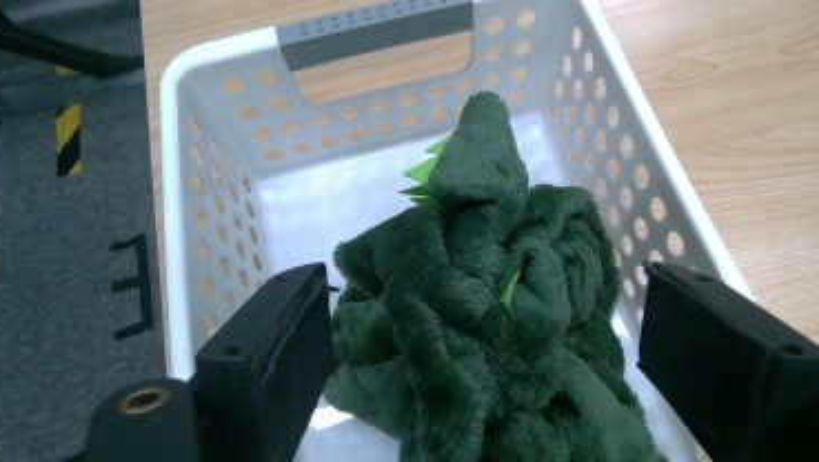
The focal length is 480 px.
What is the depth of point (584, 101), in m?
0.206
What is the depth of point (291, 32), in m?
0.190
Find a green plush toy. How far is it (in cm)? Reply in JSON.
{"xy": [500, 376], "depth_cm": 12.4}
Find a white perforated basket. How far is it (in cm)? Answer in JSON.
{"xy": [678, 209], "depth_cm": 16.0}
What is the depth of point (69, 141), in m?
1.012
